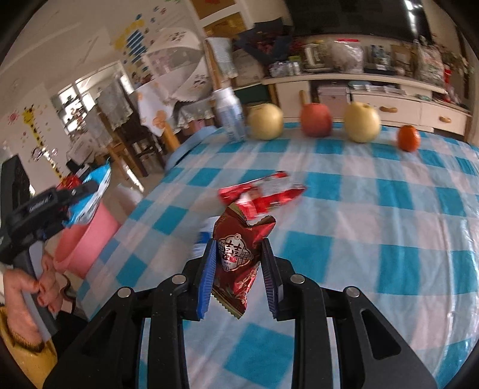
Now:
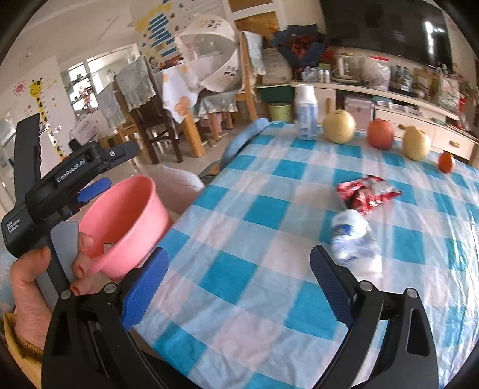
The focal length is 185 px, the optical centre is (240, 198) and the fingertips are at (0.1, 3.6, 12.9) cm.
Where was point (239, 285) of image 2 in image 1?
[134, 280]
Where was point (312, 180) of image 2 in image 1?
[217, 186]
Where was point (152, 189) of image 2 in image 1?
[99, 208]
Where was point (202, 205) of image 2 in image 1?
[132, 217]
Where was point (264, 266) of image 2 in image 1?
[150, 266]
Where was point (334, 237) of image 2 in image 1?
[196, 244]
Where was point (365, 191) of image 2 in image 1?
[251, 192]
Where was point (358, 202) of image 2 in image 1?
[241, 205]
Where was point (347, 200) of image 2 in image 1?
[225, 205]
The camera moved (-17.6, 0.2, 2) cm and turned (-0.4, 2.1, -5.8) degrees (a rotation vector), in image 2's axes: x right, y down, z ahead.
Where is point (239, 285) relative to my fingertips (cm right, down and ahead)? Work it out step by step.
In image 1: (134, 280)
Lens distortion: too large to triangulate
Estimated depth ≈ 19.6 cm
Right of the camera ≈ -0.1 cm
Down from the camera ≈ 10.1 cm
Offset = (right, down, depth) − fingertips = (-0.1, 10.1, 19.6) − (0.1, 3.6, 12.9) = (-0.2, 6.5, 6.7) cm
Between the fingers? no
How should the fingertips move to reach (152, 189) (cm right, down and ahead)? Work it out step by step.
In image 1: (99, 208)
Lens distortion: too large to triangulate
Estimated depth ≈ 28.5 cm
Right of the camera ≈ -14.9 cm
Down from the camera ≈ -1.5 cm
Offset = (right, down, depth) − fingertips = (-14.9, -1.5, 28.5) − (0.1, 3.6, 12.9) = (-15.0, -5.1, 15.6) cm
Between the fingers? no
